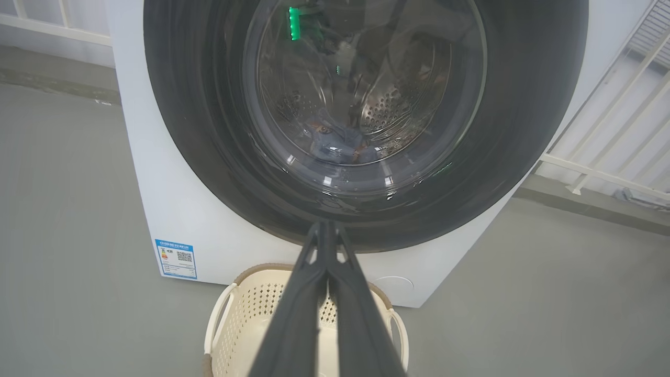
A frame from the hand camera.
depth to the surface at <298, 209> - 362 mm
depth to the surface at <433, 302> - 609 mm
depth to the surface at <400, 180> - 381 mm
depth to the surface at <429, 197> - 362 mm
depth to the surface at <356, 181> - 393 mm
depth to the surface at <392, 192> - 376 mm
